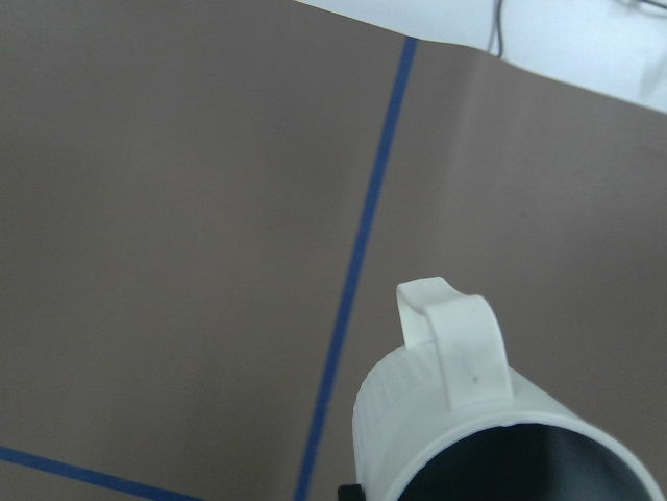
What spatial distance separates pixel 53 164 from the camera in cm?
37.3

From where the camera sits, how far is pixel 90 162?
1.226ft

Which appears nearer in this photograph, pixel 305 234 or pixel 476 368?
pixel 476 368

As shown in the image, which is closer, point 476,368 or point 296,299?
point 476,368

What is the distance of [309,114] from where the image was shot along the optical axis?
1.244 feet

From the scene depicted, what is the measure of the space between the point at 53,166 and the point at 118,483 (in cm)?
24.7

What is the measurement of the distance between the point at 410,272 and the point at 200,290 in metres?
0.163

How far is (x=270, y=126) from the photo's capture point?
1.241 ft

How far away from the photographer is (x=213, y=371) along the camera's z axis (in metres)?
0.372

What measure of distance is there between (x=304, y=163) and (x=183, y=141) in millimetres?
95

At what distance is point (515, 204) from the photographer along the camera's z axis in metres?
0.382

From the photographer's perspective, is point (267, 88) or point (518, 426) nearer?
point (518, 426)

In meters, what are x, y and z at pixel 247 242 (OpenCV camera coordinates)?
(-0.067, -0.008, 0.375)

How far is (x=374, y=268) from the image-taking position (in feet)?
1.239

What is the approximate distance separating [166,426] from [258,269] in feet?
0.454

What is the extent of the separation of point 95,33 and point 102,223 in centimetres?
14.8

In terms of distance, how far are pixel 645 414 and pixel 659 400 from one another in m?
0.016

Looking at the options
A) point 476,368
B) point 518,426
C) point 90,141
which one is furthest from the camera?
point 90,141

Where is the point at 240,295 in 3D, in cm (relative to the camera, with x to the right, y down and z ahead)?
(-7.2, 3.3, 37.4)

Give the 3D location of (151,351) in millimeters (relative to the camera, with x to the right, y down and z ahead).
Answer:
(-140, 75, 371)

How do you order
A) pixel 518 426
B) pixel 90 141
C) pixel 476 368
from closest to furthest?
pixel 476 368, pixel 518 426, pixel 90 141

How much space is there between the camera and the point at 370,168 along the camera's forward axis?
37.9 cm

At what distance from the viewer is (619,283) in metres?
0.383
